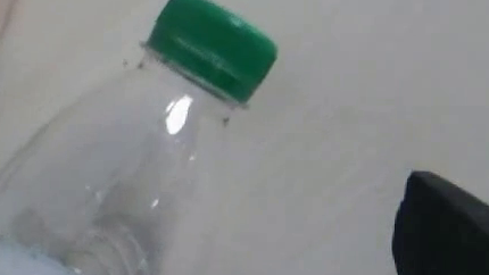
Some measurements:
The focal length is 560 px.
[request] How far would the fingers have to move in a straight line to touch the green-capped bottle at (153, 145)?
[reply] 2.4 inches
